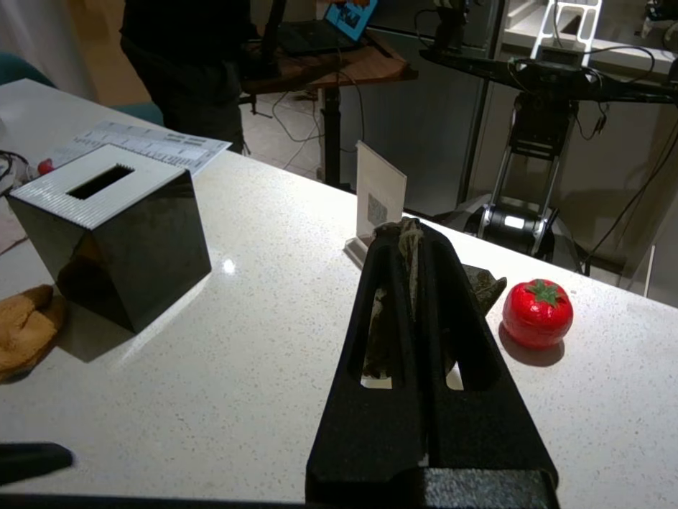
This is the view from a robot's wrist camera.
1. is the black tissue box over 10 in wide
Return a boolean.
false
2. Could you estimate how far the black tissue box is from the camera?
18.4 in
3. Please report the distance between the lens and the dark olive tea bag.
4.8 in
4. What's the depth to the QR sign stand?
23.4 in
